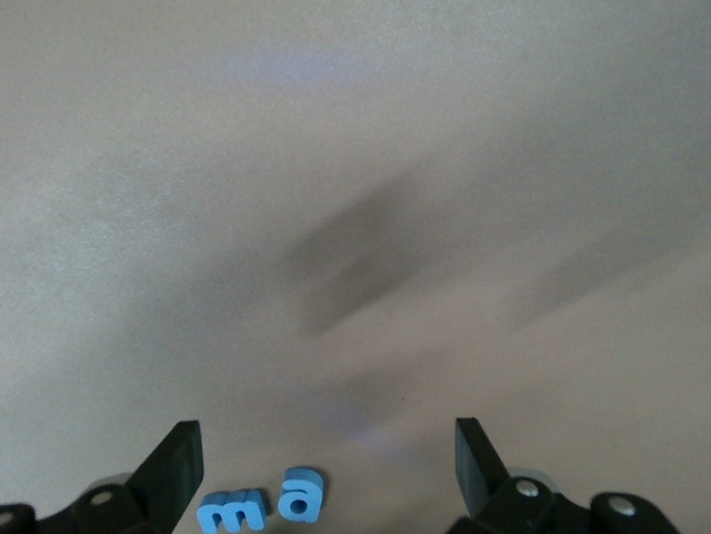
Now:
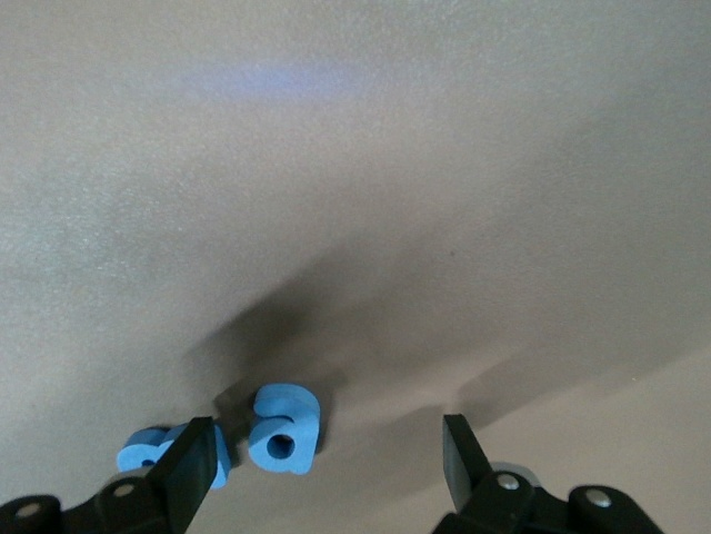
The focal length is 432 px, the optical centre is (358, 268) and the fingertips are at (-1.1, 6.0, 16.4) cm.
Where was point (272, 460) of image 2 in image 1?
[293, 514]
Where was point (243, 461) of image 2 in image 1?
[274, 512]
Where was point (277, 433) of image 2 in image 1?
[296, 499]
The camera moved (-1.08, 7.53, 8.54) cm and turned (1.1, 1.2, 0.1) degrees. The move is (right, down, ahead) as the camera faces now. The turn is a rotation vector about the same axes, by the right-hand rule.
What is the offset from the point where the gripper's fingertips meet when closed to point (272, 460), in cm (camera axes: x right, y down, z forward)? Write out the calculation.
Match in image 1: (293, 514)
Lens distortion: small
Without the rotation = (293, 514) rotated by (-1.1, -1.2, -0.1) degrees = (283, 526)
Parallax in y = 526 - 460 = 66 px
Pixels from centre = 526 - 268 = 258 px
Depth = (focal length * move down - pixels from centre * move ahead) / parallax = (432 * 7.53 - 258 * 8.54) / 66 = (3252.96 - 2203.32) / 66 = 1049.64 / 66 = 15.9 cm
Right of the camera = (x - centre x) * depth / focal length = (272 - 358) * 15.9 / 432 = -3.2 cm
Down from the camera = (y - centre y) * depth / focal length = (460 - 268) * 15.9 / 432 = 7.1 cm
From the fingertips = (right, down, depth) - fingertips = (-3.2, 7.1, 15.9) - (-1.1, 6.0, 16.4) = (-2.1, 1.1, -0.5) cm
If I closed now, would that point be between the fingertips? maybe
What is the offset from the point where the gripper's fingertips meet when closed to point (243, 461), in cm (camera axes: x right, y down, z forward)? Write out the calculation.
Match in image 1: (274, 512)
Lens distortion: small
Without the rotation = (274, 512) rotated by (-1.1, -1.2, -0.1) degrees = (264, 524)
Parallax in y = 524 - 461 = 63 px
Pixels from centre = 524 - 268 = 256 px
Depth = (focal length * move down - pixels from centre * move ahead) / parallax = (432 * 7.53 - 256 * 8.54) / 63 = (3252.96 - 2186.24) / 63 = 1066.72 / 63 = 16.9 cm
Right of the camera = (x - centre x) * depth / focal length = (243 - 358) * 16.9 / 432 = -4.5 cm
Down from the camera = (y - centre y) * depth / focal length = (461 - 268) * 16.9 / 432 = 7.6 cm
From the fingertips = (right, down, depth) - fingertips = (-4.5, 7.6, 16.9) - (-1.1, 6.0, 16.4) = (-3.4, 1.6, 0.5) cm
If I closed now, would that point be between the fingertips? maybe
